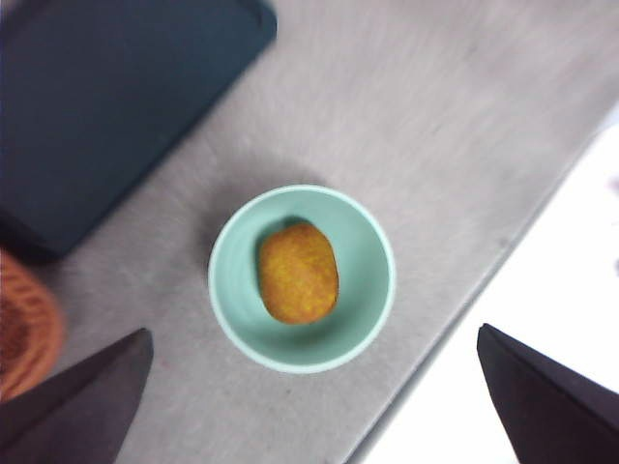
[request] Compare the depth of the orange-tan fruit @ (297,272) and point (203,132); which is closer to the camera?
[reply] the orange-tan fruit @ (297,272)
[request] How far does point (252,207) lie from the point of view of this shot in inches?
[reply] 11.4 inches
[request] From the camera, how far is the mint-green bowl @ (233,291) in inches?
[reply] 12.1 inches
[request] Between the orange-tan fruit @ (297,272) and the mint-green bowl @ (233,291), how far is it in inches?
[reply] 1.9 inches
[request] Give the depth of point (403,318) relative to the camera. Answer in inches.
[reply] 13.6 inches
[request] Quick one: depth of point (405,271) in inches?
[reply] 13.8 inches
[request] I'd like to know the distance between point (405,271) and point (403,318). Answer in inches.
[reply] 1.5 inches
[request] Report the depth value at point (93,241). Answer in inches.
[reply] 12.9 inches
